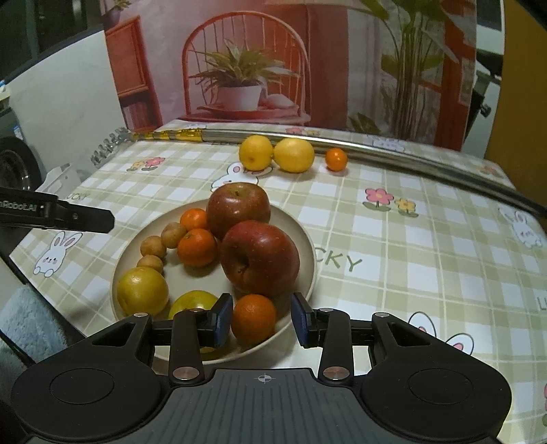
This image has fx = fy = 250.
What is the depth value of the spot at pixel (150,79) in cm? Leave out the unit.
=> 73.3
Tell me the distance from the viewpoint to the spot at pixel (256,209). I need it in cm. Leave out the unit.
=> 24.6
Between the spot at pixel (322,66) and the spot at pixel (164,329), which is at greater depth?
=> spot at pixel (322,66)
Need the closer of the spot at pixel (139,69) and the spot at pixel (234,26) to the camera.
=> spot at pixel (234,26)
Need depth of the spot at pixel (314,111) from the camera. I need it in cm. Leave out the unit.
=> 70.4
